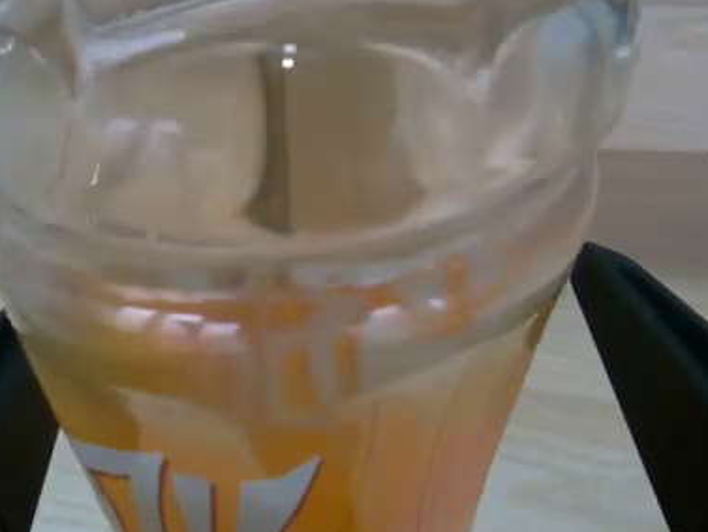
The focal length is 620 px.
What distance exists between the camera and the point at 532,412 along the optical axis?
23.8 centimetres

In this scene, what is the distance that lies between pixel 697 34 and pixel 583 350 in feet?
0.689

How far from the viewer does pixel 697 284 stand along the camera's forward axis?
0.979 ft

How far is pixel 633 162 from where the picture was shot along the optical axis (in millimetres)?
393

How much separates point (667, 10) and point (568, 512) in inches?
11.11

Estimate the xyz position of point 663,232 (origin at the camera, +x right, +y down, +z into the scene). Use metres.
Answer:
(0.157, -0.017, 0.333)

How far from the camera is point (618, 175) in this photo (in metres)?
0.379

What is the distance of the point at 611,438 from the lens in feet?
0.748

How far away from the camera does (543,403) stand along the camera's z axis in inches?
9.50

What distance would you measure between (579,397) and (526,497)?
52 mm

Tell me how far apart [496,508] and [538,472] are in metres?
0.021

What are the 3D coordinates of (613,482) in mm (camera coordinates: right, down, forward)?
(87, 73, 215)

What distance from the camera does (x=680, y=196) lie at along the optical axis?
35.9cm

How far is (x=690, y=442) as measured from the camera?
0.297 ft

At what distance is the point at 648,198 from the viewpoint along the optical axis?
358mm

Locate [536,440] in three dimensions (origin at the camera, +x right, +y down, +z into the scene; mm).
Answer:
(65, 63, 228)
